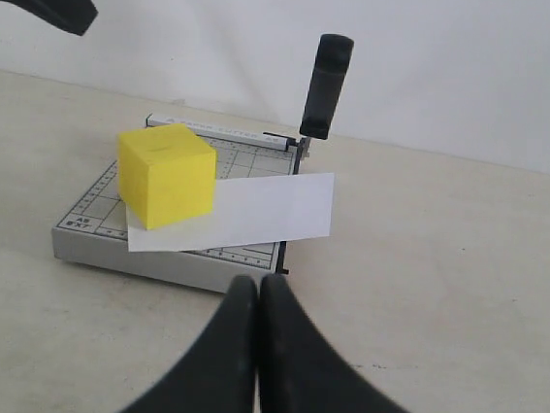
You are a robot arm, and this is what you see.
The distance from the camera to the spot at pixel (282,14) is 23.7 in.
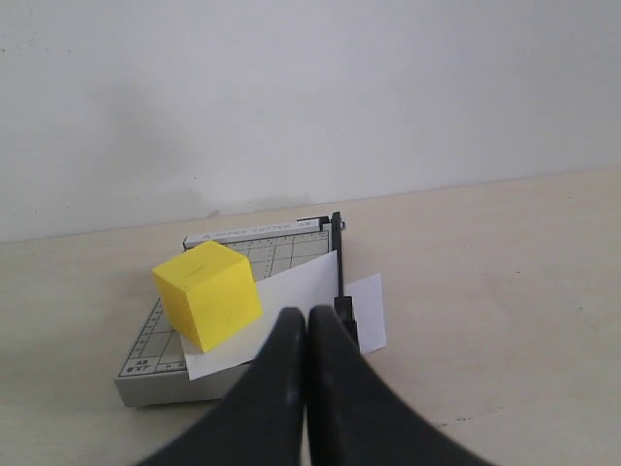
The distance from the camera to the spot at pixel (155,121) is 26.0 in.
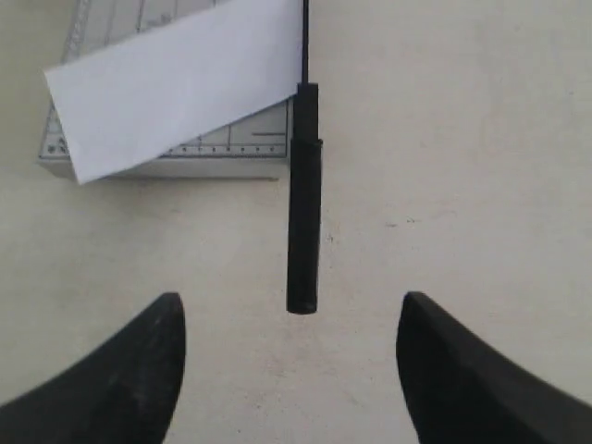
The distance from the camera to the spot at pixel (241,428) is 11.3 in.
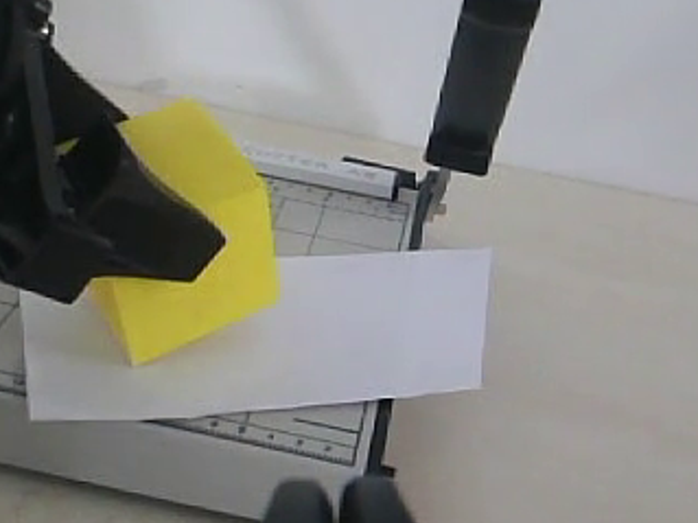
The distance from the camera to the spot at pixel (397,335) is 16.9 in.
